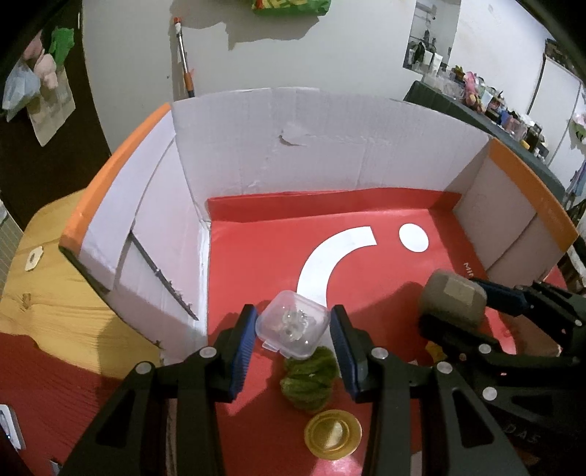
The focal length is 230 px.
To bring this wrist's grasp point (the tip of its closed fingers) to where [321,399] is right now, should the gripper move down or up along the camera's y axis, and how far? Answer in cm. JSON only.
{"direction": "down", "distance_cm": 3.8}

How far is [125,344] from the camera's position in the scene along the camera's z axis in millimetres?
124

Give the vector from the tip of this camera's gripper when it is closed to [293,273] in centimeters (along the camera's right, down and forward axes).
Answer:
(0.0, -2.1, 3.2)

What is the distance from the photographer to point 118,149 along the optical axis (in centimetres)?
6.1

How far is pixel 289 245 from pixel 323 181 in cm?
5.8

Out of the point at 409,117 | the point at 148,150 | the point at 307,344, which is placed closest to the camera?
the point at 148,150

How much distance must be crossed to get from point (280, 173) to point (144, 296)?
0.124 metres

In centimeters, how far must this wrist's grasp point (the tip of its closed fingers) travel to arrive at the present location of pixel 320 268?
4.7

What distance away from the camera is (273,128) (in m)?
0.131

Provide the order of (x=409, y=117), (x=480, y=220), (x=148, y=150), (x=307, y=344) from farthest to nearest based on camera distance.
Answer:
(x=480, y=220), (x=409, y=117), (x=307, y=344), (x=148, y=150)

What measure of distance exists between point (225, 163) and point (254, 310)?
0.329 ft

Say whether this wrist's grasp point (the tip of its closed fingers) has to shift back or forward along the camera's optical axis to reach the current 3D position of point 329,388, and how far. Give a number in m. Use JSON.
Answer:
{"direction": "back", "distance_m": 0.032}

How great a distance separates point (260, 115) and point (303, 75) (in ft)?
3.596

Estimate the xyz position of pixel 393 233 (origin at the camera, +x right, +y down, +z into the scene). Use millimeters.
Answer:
(90, -19, 190)

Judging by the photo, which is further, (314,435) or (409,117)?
(409,117)

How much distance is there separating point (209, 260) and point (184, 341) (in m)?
0.068

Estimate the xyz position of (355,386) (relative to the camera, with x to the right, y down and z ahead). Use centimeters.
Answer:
(2.2, 4.7, 6.8)

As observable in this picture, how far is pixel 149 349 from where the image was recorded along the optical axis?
126mm

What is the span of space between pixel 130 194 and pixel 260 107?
0.095m

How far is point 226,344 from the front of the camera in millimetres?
85

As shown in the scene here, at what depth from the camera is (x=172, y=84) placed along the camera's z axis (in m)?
0.785

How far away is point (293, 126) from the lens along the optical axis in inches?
5.20

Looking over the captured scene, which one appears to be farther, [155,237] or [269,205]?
[269,205]

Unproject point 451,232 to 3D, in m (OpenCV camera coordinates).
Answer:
(0.167, -0.023, 0.195)

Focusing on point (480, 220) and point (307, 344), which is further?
point (480, 220)

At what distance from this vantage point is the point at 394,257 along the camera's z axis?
0.176m

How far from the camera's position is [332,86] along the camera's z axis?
36.22 inches
